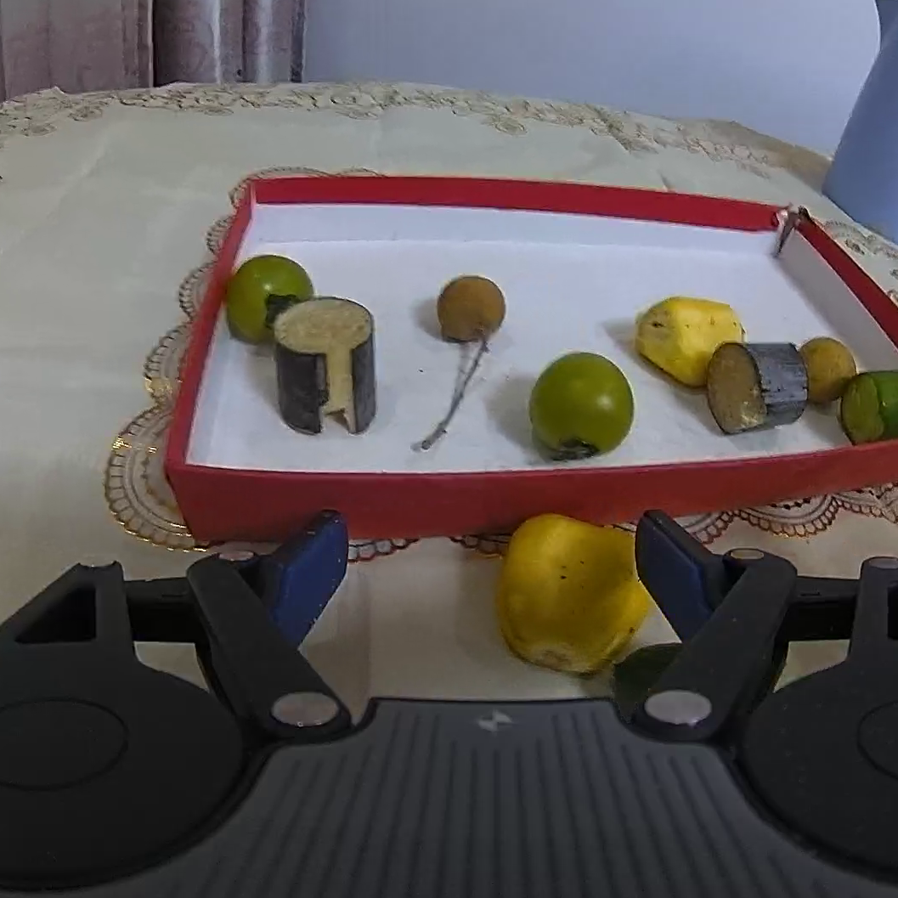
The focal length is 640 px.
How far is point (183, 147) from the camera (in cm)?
38.8
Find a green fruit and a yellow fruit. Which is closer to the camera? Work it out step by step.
Green fruit: at (581, 408), depth ~ 19.9 cm
Yellow fruit: at (572, 596), depth ~ 15.1 cm
Compare the depths: 15.1 < 19.9
Answer: yellow fruit
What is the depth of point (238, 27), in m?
0.807
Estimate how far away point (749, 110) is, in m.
1.015
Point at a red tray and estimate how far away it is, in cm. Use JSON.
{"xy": [581, 258], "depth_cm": 32.4}
